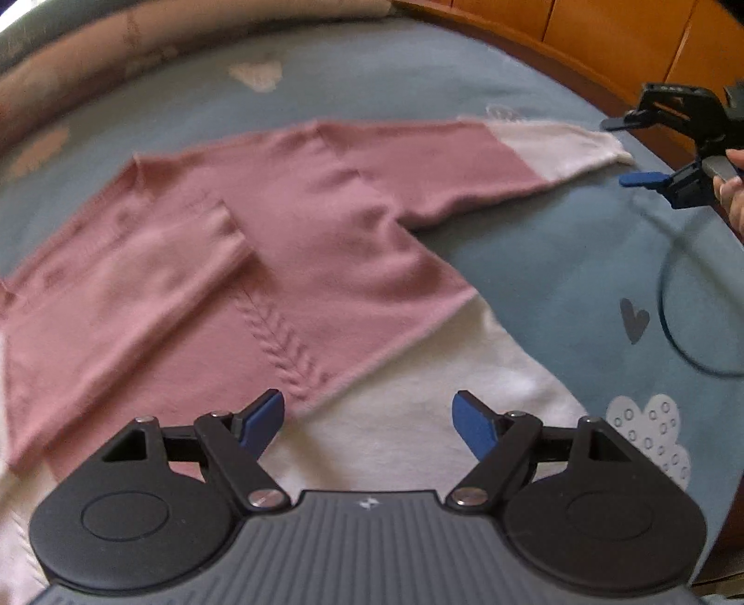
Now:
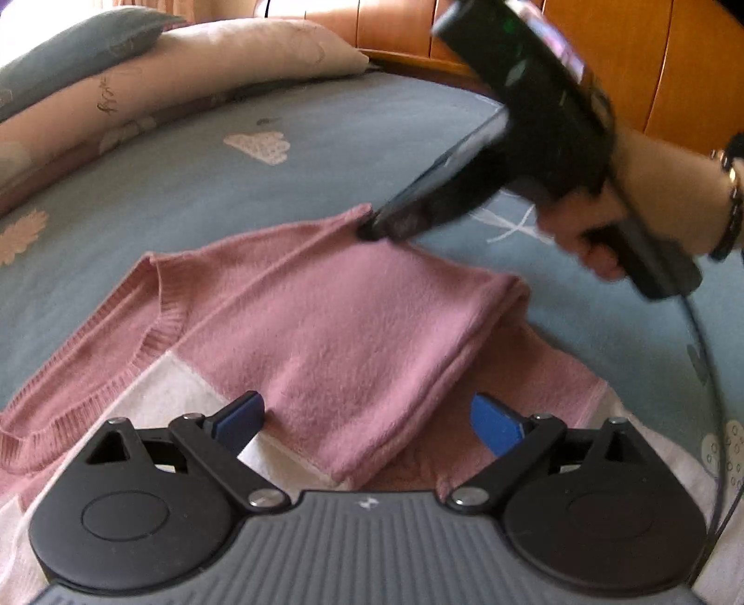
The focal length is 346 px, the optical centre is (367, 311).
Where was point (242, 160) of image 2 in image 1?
[239, 87]
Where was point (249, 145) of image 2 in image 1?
[247, 76]
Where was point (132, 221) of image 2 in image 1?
[138, 134]
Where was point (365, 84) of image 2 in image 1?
[381, 27]
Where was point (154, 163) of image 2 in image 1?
[167, 87]
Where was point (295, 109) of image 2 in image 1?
[304, 45]
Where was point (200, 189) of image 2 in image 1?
[197, 110]
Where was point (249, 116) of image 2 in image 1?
[261, 49]
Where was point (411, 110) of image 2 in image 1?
[413, 53]
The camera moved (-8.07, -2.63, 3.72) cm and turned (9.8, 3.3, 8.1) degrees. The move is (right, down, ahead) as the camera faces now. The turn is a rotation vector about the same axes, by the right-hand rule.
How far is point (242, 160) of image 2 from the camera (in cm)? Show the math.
Same point in image 1: (239, 87)
Lens distortion: too large to triangulate
Estimated depth: about 36.0 cm
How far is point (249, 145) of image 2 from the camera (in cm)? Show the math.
Same point in image 1: (247, 76)
Lens distortion: too large to triangulate
Estimated depth: about 38.9 cm
